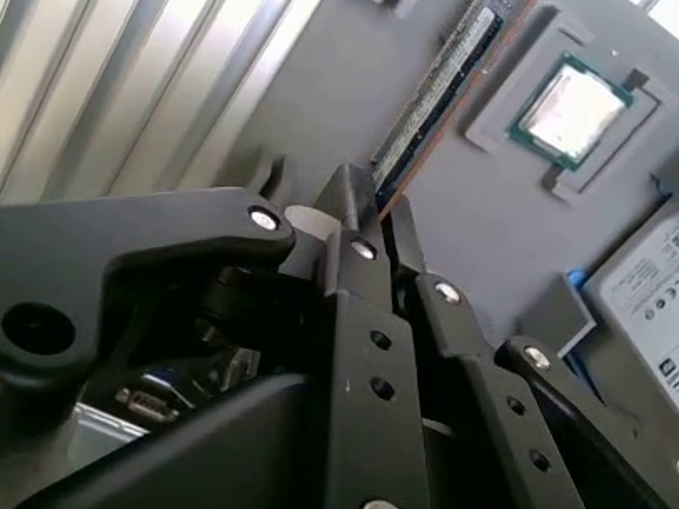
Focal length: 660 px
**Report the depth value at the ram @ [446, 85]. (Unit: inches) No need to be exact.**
~5 in

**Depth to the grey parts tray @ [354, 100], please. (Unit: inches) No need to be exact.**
~10 in

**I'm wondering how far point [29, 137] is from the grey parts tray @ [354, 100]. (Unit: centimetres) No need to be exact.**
~14 cm

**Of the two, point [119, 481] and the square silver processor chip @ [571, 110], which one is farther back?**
the square silver processor chip @ [571, 110]

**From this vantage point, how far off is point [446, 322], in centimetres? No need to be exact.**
~12 cm

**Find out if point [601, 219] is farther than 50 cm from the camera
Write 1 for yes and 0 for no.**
0

